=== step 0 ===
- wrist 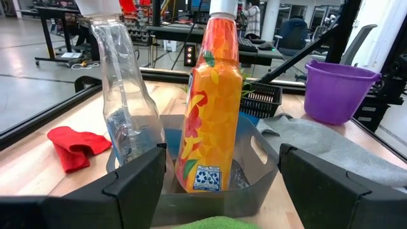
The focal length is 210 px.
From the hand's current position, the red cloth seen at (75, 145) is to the left.
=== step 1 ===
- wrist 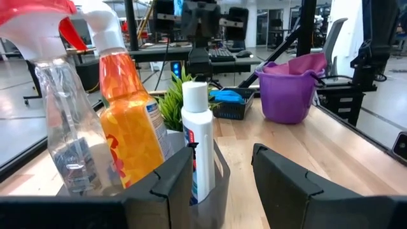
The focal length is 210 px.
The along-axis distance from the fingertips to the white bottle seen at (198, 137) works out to 9.4cm.
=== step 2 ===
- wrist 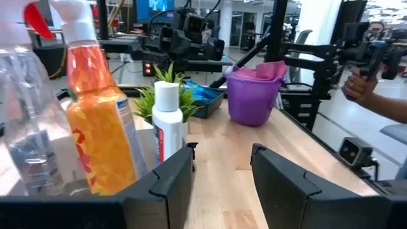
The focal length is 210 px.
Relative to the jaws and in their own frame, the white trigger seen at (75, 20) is 15.4cm to the left, 7.8cm up and 15.1cm forward.
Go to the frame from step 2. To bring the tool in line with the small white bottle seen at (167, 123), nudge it left.
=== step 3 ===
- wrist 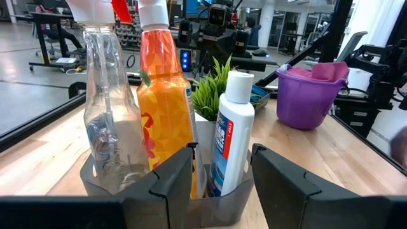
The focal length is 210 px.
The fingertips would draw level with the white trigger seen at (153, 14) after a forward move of 15.3cm.
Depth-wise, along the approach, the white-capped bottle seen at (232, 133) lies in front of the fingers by 9.5cm.
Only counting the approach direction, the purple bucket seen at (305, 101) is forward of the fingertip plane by 36.9cm.
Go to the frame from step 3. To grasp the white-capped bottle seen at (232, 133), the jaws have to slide right.
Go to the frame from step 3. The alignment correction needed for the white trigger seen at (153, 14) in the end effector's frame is 6.7cm to the left and 8.4cm up.
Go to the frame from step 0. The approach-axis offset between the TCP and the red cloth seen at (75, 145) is 18.3cm.
